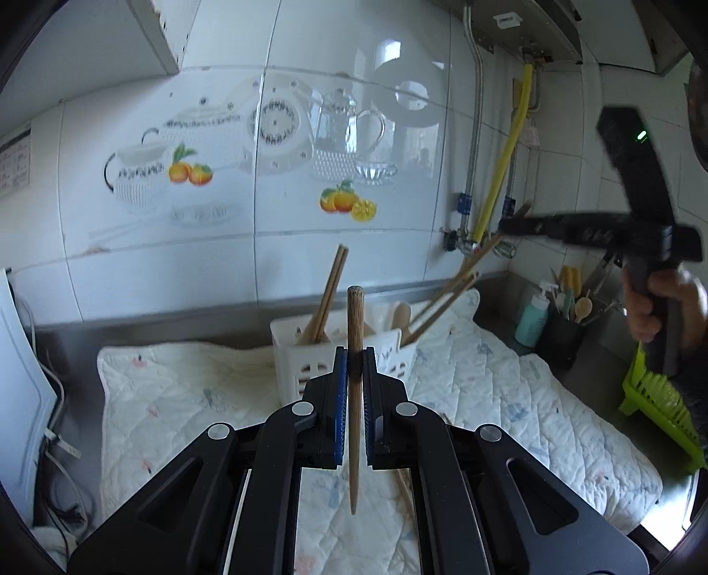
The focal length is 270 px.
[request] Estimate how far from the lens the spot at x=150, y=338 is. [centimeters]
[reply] Its depth is about 32.7 cm.
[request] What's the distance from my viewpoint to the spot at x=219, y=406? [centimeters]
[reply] Roughly 33.7 cm.
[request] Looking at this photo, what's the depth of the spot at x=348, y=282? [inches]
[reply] It's 19.0 in away.
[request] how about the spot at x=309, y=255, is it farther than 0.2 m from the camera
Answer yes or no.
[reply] Yes.
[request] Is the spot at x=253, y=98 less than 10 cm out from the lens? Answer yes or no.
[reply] No.
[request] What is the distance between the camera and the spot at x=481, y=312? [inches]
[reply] That's 26.5 in.
